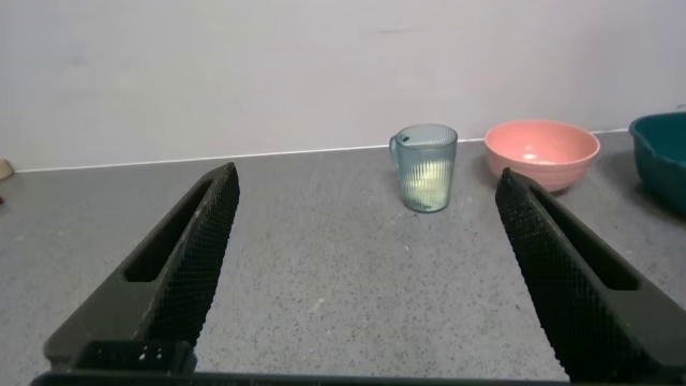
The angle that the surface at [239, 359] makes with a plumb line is 90°.
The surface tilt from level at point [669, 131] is 72°.
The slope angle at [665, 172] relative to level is 71°.
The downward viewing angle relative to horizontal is 33°.
